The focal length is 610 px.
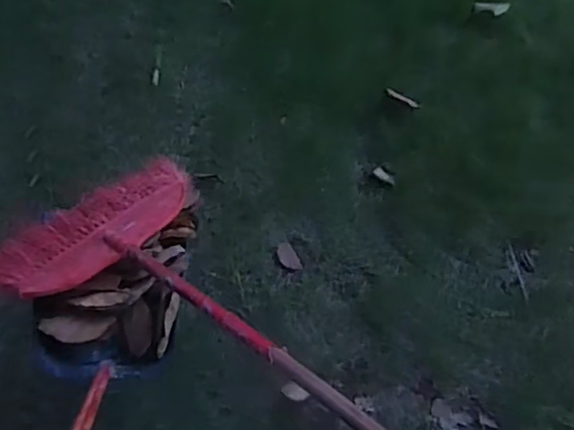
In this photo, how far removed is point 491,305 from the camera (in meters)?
1.43

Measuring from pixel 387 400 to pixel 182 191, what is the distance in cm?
69.4

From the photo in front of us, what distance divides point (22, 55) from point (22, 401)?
98.0 cm

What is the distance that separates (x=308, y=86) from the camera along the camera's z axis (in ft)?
5.46

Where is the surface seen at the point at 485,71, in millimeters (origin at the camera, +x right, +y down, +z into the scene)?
(537, -388, 1681)

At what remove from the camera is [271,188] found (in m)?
1.56

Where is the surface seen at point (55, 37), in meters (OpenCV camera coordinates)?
(-0.659, -0.503, 1.777)

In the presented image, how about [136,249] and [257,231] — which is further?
[257,231]

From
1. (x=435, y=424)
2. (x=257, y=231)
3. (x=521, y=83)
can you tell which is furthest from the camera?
(x=521, y=83)

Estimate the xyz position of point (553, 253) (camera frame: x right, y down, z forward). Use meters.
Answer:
(0.646, 0.095, 1.472)

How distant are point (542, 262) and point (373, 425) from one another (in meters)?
1.01

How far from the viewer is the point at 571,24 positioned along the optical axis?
165.9cm

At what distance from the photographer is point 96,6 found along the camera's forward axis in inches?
70.55

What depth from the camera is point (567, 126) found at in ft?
5.33

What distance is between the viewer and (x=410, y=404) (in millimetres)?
1347

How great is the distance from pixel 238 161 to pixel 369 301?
49.3 cm

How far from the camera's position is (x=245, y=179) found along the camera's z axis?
1.57 meters

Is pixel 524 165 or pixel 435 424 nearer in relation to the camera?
pixel 435 424

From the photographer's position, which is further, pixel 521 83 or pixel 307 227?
pixel 521 83

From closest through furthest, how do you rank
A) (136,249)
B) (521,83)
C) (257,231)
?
1. (136,249)
2. (257,231)
3. (521,83)

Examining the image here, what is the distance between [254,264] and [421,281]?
0.41 metres

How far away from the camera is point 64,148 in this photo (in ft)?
5.11

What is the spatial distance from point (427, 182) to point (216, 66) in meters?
0.65
